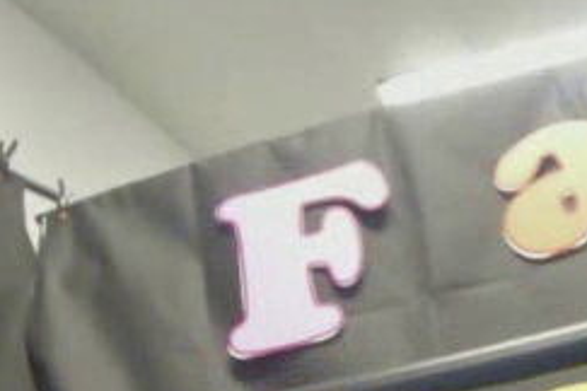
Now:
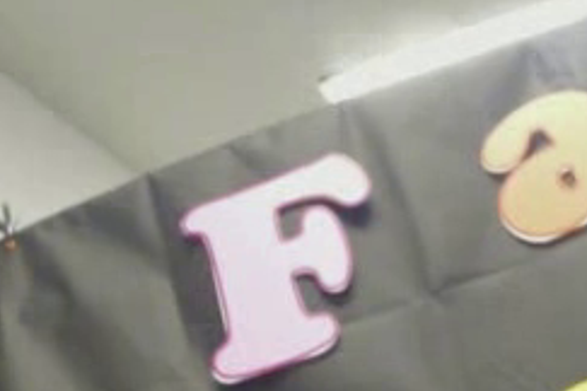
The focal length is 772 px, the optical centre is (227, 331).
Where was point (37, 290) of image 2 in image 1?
[80, 259]
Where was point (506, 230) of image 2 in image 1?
[506, 244]
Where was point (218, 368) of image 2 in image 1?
[233, 343]
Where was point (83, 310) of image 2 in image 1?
[119, 280]
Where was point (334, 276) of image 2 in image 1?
[345, 271]
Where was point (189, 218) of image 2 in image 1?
[224, 207]
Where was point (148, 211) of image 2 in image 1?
[188, 197]
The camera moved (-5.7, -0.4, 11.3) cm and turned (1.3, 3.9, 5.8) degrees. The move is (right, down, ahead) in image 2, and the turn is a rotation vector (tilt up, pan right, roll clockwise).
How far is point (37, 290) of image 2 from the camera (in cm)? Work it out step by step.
Match in image 1: (80, 259)
Lens distortion: too large to triangulate
Depth by eye ~ 126.4 cm
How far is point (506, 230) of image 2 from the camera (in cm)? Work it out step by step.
Match in image 1: (506, 244)
Lens distortion: too large to triangulate
Depth by eye ~ 97.5 cm
